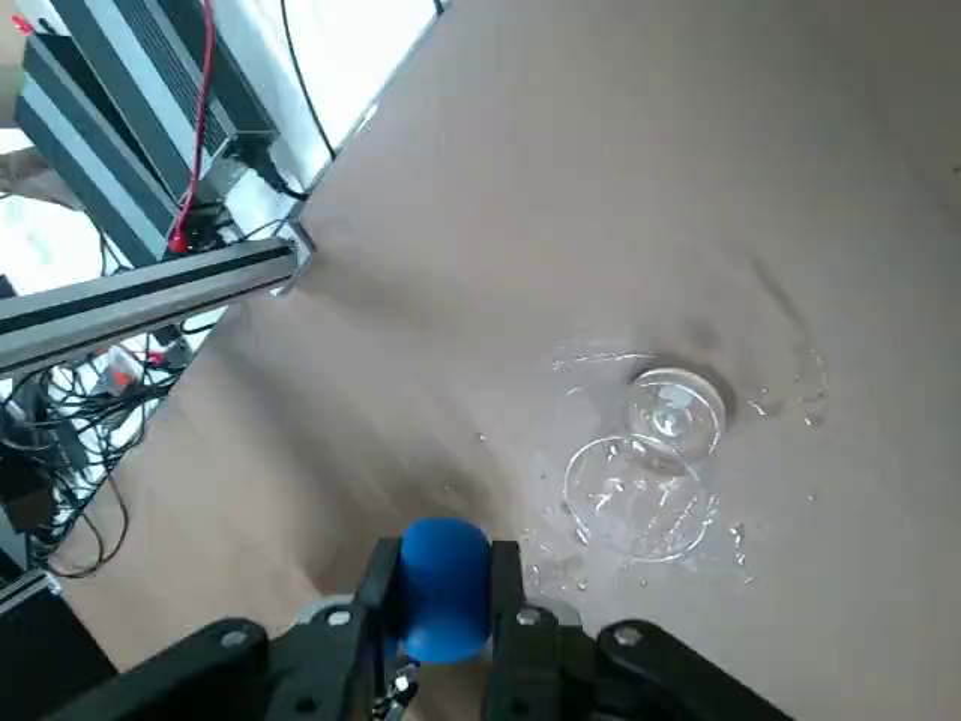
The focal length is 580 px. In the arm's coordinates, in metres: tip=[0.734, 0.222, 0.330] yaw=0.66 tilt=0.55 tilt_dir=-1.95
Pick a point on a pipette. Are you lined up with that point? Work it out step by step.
Pipette: at (443, 580)
Spot straight below the gripper: (680, 288)
Error right in the picture: about 0.010 m, after correcting for the viewing angle (in raw pixels, the point is left of the landing spot)
Error up in the picture: about 0.014 m, after correcting for the viewing angle (in raw pixels, the point is below the landing spot)
Picture right, in the arm's axes = (cos(yaw), sin(yaw)) = (cos(0.66), sin(0.66)) = (0.790, 0.613)
Picture up, in the arm's axes = (-sin(yaw), cos(yaw)) = (-0.613, 0.790)
Move = error right * picture right + error up * picture up = 0.010 * (0.790, 0.613) + 0.014 * (-0.613, 0.790) = (-0.001, 0.017) m
New position = tip + move = (0.734, 0.222) + (-0.001, 0.017) = (0.733, 0.239) m
Distance to move = sqrt((-0.001)^2 + 0.017^2) = 0.017 m
Lined up (within 0.02 m)? 0.017 < 0.02, so yes
